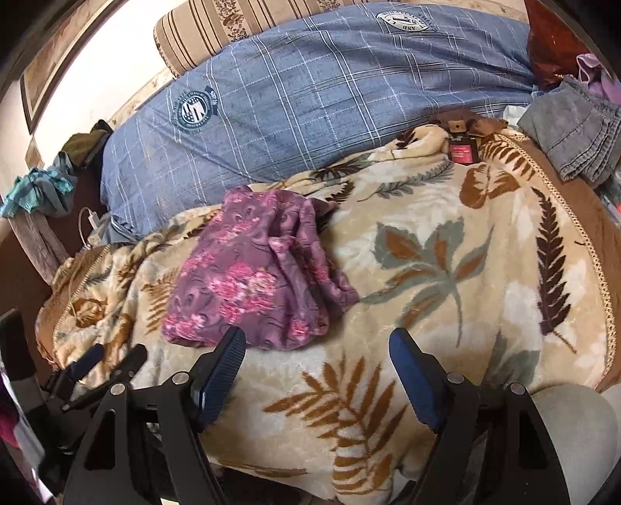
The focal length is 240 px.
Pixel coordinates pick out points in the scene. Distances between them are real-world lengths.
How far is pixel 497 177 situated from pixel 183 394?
0.357 metres

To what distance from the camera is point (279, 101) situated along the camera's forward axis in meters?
0.450

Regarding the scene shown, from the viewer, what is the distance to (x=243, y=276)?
213 millimetres

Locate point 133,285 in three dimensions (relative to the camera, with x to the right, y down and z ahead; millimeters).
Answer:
(-389, 42, 402)

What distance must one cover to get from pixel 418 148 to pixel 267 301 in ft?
1.336

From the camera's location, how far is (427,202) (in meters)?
0.293

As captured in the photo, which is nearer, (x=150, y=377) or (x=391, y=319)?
(x=391, y=319)

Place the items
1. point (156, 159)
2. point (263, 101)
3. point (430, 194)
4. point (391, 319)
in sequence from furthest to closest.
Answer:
point (156, 159) → point (263, 101) → point (430, 194) → point (391, 319)

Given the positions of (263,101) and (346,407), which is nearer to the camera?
(346,407)

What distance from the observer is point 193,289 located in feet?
0.733

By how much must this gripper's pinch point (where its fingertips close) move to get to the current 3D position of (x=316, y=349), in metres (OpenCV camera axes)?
(0.000, 0.043, 0.089)

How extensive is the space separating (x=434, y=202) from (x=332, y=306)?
0.672 feet

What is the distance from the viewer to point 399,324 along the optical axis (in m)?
0.200

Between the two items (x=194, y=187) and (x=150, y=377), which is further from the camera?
(x=194, y=187)

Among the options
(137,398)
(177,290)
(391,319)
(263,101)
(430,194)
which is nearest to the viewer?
(137,398)

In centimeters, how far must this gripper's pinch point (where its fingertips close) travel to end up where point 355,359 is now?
8.0

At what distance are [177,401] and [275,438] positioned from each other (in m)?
0.163

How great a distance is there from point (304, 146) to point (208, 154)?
0.251 meters

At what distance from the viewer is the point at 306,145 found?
479 millimetres

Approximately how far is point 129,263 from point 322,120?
58.0cm

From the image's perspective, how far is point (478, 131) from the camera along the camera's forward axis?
32.3 cm

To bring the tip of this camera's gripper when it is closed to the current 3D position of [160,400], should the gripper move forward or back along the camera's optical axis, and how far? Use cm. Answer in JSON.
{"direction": "back", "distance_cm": 7.0}

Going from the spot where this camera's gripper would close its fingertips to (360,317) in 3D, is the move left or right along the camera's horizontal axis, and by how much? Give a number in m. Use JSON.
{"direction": "right", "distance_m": 0.041}

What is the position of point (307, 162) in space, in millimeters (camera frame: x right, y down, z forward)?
(-17, -228, 494)

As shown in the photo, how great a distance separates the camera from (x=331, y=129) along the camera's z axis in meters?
0.455

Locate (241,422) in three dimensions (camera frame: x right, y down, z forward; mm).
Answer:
(-73, 156, 192)

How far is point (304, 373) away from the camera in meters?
0.208
